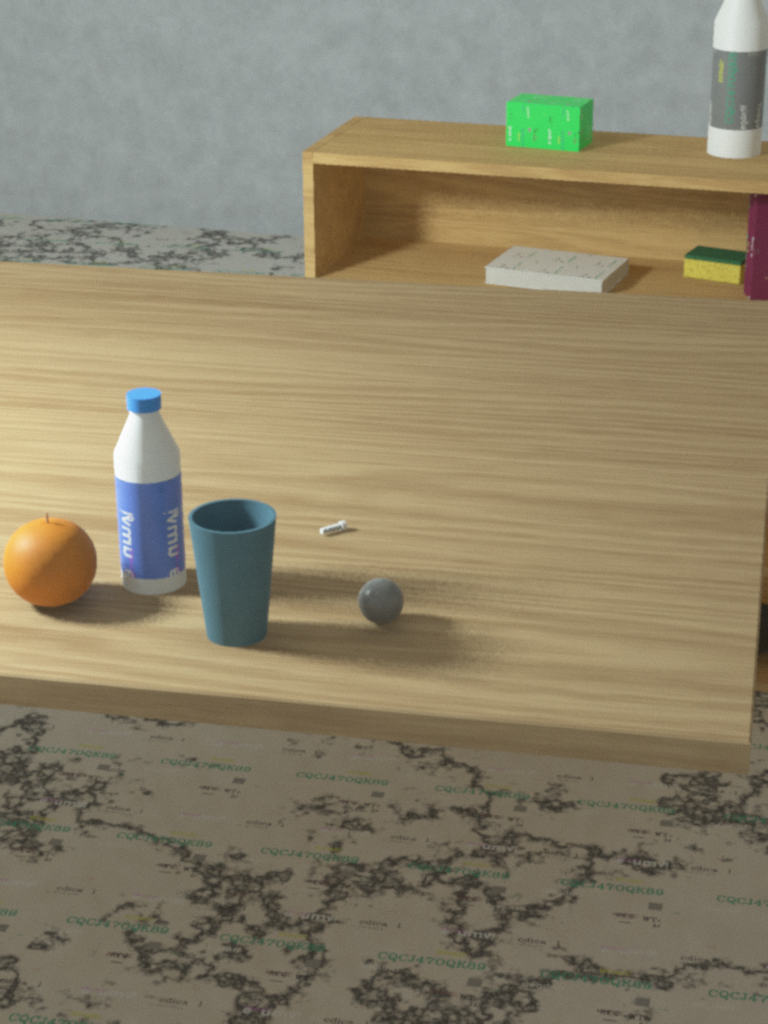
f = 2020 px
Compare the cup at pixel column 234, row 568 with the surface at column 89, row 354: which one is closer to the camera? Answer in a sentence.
Checking the cup at pixel column 234, row 568 against the surface at column 89, row 354, the one with less depth is the cup at pixel column 234, row 568.
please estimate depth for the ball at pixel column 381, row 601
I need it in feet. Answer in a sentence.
In camera coordinates, the ball at pixel column 381, row 601 has a depth of 5.7 ft.
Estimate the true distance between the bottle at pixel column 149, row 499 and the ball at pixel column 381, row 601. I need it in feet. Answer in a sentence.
The distance from the bottle at pixel column 149, row 499 to the ball at pixel column 381, row 601 is 0.7 ft.
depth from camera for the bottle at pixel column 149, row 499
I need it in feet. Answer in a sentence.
The depth of the bottle at pixel column 149, row 499 is 5.8 ft.
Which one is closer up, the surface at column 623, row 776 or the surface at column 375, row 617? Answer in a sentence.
Of the surface at column 623, row 776 and the surface at column 375, row 617, the camera is closer to the surface at column 375, row 617.
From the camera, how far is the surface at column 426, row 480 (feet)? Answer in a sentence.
Seen from the camera, the surface at column 426, row 480 lies at a depth of 6.7 ft.
